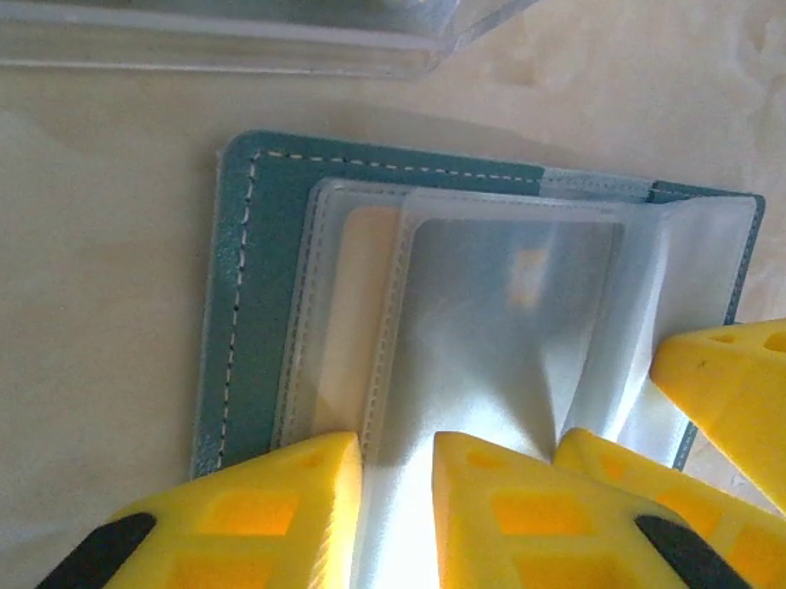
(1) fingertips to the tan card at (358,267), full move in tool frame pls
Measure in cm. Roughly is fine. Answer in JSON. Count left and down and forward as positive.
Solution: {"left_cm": 1, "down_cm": -3, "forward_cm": 0}
